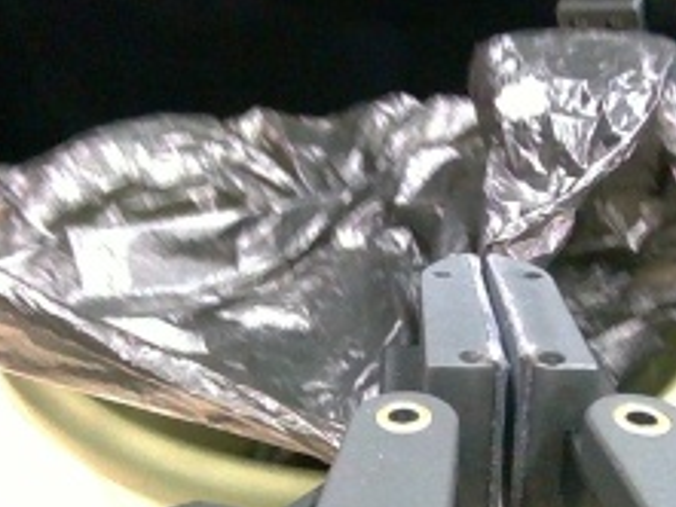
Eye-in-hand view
Estimate the camera's range to pixel [591, 426].
Answer:
68 mm
Report the depth value at pixel [417, 481].
Answer:
61 mm
What's the 3D distance pixel [417, 481] to pixel [405, 29]?
Answer:
1362 mm
Report the depth difference of pixel [405, 29] with respect to pixel [457, 398].
Answer:
1251 mm
Which has the larger depth value, pixel [518, 4] or pixel [466, 316]?
Answer:
pixel [518, 4]
Quick one: depth of pixel [659, 493]?
Answer:
56 mm
How far is pixel [457, 398] away from pixel [466, 316]?
Answer:
16 mm
Checking: how far is pixel [518, 4] from pixel [591, 426]?
Answer:
1312 mm
